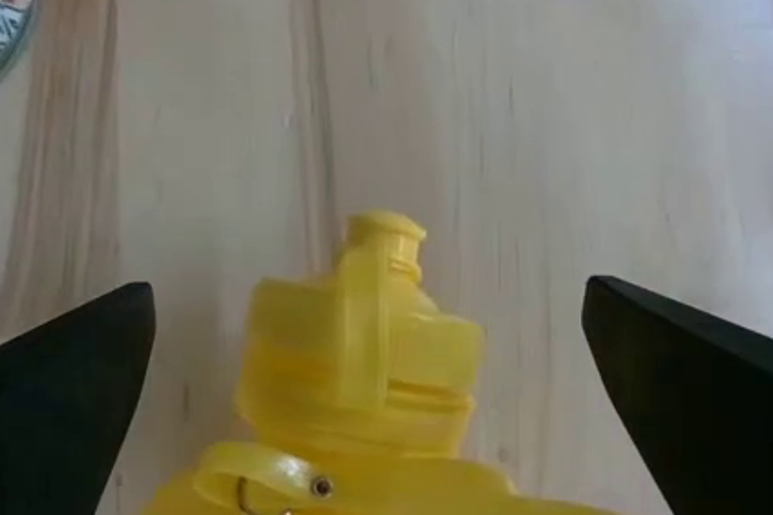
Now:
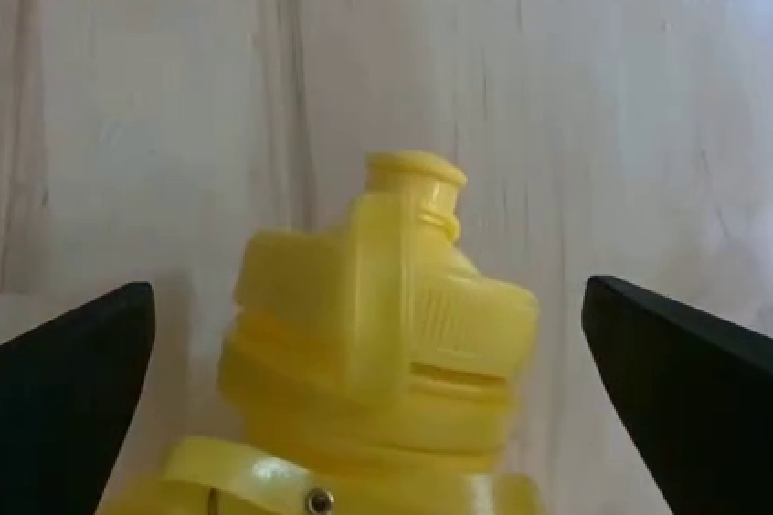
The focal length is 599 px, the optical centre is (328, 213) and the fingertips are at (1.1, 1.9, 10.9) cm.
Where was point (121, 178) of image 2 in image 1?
[179, 230]
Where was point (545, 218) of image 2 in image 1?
[533, 260]
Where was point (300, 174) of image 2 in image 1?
[328, 223]
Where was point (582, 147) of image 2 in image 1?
[564, 203]
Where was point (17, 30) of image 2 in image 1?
[97, 111]
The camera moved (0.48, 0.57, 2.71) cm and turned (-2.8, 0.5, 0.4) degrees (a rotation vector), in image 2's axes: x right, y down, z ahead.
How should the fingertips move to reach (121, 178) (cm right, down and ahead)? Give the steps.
Same point in image 1: (179, 230)
Lens distortion: small
Without the rotation = (179, 230) rotated by (2.8, -0.5, -0.4) degrees = (173, 202)
Parallax in x = 173 - 121 = 52 px
Pixels from centre = 173 - 328 = -155 px
Depth = (focal length * move right - pixels from centre * move ahead) / parallax = (599 * 0.48 - (-155) * 2.71) / 52 = (287.52 - (-420.05)) / 52 = 707.57 / 52 = 13.6 cm
Right of the camera = (x - centre x) * depth / focal length = (121 - 328) * 13.6 / 599 = -4.7 cm
Down from the camera = (y - centre y) * depth / focal length = (178 - 213) * 13.6 / 599 = -0.8 cm
From the fingertips = (right, down, depth) - fingertips = (-4.7, -0.8, 13.6) - (1.1, 1.9, 10.9) = (-5.8, -2.7, 2.7) cm
Between the fingers? no
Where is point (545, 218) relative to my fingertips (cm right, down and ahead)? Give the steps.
Same point in image 1: (533, 260)
Lens distortion: small
Without the rotation = (533, 260) rotated by (2.8, -0.5, -0.4) degrees = (527, 229)
Parallax in x = 527 - 545 = -18 px
Pixels from centre = 527 - 328 = 199 px
Depth = (focal length * move right - pixels from centre * move ahead) / parallax = (599 * 0.48 - 199 * 2.71) / (-18) = (287.52 - 539.29) / (-18) = -251.77 / (-18) = 14.0 cm
Right of the camera = (x - centre x) * depth / focal length = (545 - 328) * 14.0 / 599 = 5.1 cm
Down from the camera = (y - centre y) * depth / focal length = (218 - 213) * 14.0 / 599 = 0.1 cm
From the fingertips = (right, down, depth) - fingertips = (5.1, 0.1, 14.0) - (1.1, 1.9, 10.9) = (4.0, -1.8, 3.1) cm
Between the fingers? no
